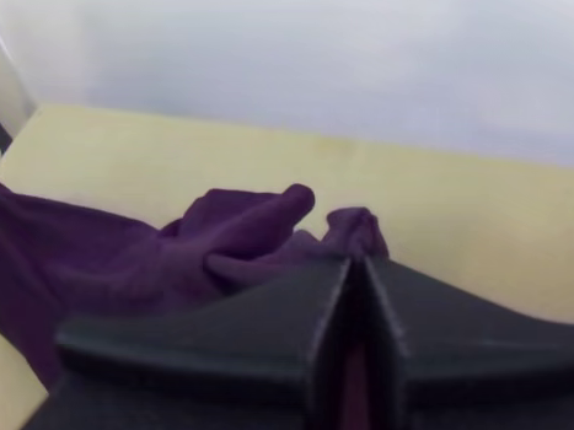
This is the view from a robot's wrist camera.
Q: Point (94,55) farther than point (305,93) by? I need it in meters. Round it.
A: 0.13 m
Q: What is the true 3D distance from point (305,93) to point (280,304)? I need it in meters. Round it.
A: 0.57 m
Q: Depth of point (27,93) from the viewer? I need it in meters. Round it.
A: 1.01 m
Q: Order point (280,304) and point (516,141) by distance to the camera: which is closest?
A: point (280,304)
